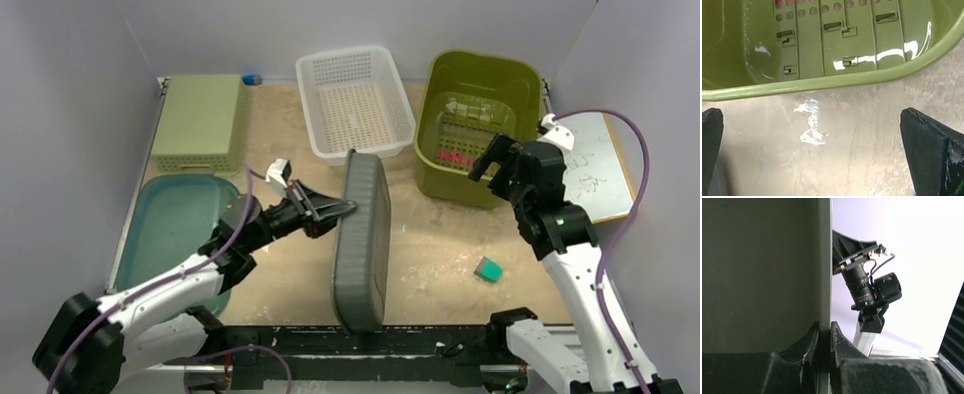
> How far apart are point (788,83) and point (959,134) in real space, point to point, in cm?
Roughly 13.7 cm.
> Given 52 cm, is point (788,83) nearer the camera than that?
Yep.
> Judge whether point (778,175) lies more than 80 cm away from the camera.
Nope.
> Which one's nearer, point (794,33) or point (922,132)?
Point (922,132).
> What's the distance to point (959,134) from the camera position, in cm?
Roughly 11.2 cm.
> How far is point (774,109) from where the picture was taken, in cm?
Roughly 40.1 cm.
